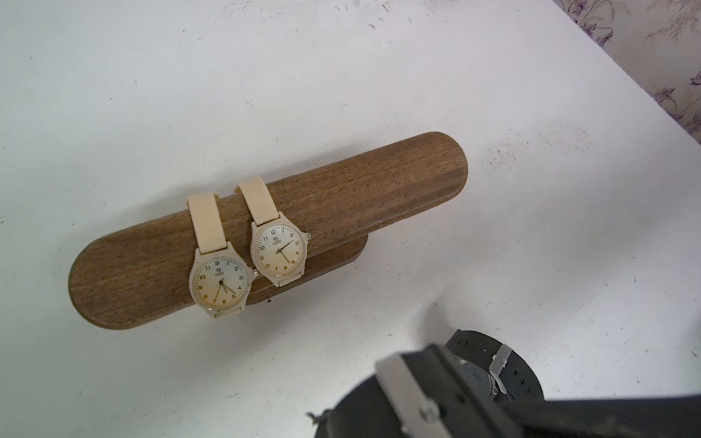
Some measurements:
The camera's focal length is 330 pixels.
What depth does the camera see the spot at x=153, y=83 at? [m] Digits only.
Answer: 0.325
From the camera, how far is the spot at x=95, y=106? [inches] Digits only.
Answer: 11.9
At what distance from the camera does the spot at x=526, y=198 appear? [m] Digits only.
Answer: 0.354
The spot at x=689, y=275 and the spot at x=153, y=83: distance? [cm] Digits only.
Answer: 57.6
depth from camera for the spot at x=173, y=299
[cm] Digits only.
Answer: 17.5
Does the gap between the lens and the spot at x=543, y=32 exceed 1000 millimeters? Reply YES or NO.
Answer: NO
